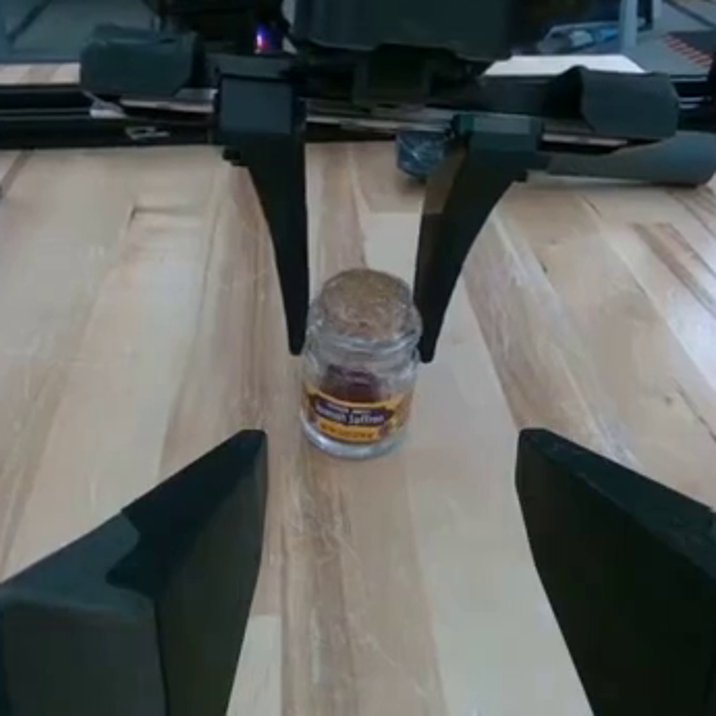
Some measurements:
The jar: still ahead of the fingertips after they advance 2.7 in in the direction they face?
yes
